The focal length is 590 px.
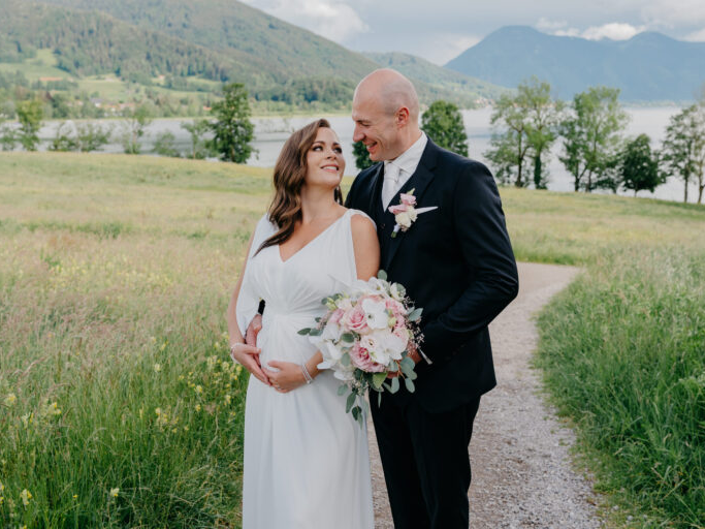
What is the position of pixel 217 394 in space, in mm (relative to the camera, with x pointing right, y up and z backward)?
(-1160, -1112, -5135)

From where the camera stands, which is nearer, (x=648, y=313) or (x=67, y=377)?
(x=67, y=377)

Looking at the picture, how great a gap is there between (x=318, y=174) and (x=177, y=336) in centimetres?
308

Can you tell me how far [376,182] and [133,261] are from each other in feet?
25.7

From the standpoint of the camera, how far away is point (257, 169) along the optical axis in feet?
190

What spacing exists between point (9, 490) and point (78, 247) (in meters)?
9.33

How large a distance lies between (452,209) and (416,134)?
0.49 metres

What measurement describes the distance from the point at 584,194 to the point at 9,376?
51.3m

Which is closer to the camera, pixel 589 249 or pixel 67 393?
pixel 67 393

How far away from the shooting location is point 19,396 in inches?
153

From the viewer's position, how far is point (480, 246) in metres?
2.73

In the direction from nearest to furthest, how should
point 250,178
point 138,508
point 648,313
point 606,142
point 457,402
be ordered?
1. point 457,402
2. point 138,508
3. point 648,313
4. point 250,178
5. point 606,142

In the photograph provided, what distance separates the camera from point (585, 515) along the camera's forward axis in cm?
435

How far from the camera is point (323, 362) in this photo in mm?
2739

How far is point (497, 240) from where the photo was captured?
9.01 ft

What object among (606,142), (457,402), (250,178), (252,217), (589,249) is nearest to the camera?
(457,402)

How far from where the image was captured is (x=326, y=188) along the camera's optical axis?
3157mm

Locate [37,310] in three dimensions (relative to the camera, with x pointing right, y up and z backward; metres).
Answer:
(-3.14, -0.46, -6.02)

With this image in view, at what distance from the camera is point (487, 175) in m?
2.83

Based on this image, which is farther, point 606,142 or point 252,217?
point 606,142

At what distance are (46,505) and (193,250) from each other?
9.23 metres

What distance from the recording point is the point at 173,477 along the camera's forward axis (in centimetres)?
385

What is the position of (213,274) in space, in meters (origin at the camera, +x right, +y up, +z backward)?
(-2.19, -0.15, -9.43)
